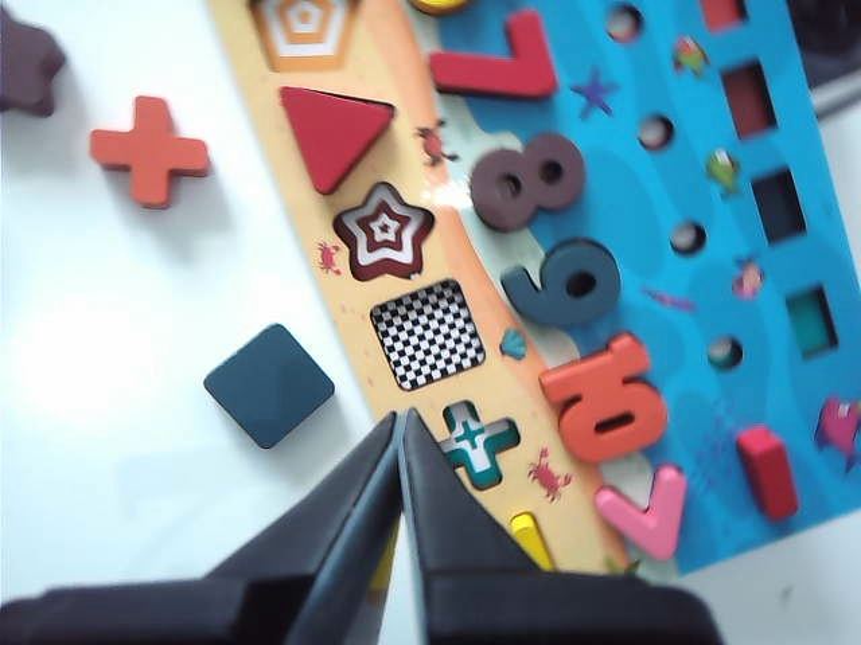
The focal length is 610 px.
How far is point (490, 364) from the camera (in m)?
0.22
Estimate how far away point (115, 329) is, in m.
0.20
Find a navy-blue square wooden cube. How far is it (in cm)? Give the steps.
Location: (271, 383)
Edge pixels: (233, 417), (306, 353)
Size in pixels = √((306 - 233)² + (417 - 353)²) = 97 px
Real size ≈ 3.2 cm
Depth = focal length · real size / size in pixels = 610 · 3.2 / 97 = 20.1 cm
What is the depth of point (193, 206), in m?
0.21
